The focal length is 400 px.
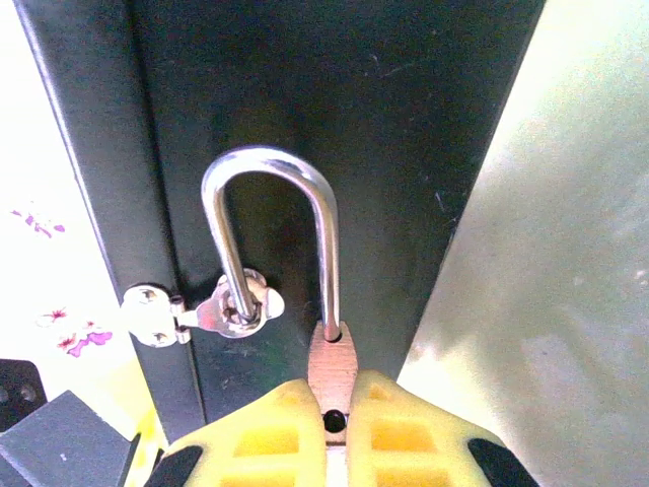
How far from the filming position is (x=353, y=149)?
2.90 inches

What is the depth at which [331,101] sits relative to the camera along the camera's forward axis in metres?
0.07

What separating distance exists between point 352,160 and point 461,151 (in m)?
0.02

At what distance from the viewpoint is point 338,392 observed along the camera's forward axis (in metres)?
0.08

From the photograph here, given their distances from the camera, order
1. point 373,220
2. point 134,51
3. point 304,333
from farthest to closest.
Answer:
1. point 304,333
2. point 373,220
3. point 134,51

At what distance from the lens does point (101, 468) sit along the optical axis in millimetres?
146

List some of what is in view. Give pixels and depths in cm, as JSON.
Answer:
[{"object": "padlock", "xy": [333, 355], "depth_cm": 9.2}, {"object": "bright metal latch", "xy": [193, 317], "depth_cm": 10.0}]

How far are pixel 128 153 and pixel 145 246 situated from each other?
0.02m

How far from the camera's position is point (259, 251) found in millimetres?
89

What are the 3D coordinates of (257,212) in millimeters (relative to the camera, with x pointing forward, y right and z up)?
(82, -15, 7)

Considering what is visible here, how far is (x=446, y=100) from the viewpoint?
0.07 meters

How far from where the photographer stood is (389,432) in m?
0.07

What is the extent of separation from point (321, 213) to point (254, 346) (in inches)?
2.22

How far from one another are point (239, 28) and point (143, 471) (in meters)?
0.16

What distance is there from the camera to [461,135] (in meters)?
0.07

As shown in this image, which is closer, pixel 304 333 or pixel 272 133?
pixel 272 133

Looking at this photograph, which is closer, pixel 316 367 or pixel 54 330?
pixel 316 367

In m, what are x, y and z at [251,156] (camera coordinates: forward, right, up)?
(0.067, -0.013, 0.015)
